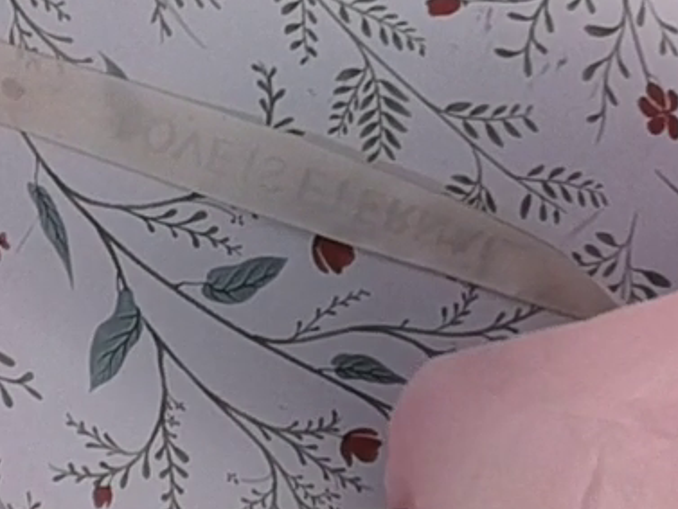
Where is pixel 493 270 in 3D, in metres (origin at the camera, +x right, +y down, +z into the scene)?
(0.044, 0.005, 0.170)

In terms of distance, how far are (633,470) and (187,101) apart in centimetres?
16.8

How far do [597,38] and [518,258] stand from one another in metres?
0.076

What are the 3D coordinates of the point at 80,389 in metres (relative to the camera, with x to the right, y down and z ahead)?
(-0.075, 0.039, 0.163)

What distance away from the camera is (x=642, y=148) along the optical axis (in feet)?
0.578

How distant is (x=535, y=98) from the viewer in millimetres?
173

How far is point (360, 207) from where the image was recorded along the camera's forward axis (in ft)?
0.536

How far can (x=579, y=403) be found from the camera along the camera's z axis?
0.522 feet

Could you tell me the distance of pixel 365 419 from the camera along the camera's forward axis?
6.70 inches

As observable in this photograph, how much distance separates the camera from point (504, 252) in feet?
0.559

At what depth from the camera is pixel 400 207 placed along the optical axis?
0.536ft

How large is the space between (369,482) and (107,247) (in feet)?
0.329

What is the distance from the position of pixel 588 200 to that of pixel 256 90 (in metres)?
0.104

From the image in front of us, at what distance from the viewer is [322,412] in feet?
0.554

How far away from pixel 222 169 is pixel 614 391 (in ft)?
0.412

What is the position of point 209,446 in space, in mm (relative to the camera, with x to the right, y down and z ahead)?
(-37, 54, 166)

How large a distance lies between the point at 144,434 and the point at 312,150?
93 mm

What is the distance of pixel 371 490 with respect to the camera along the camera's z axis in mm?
171
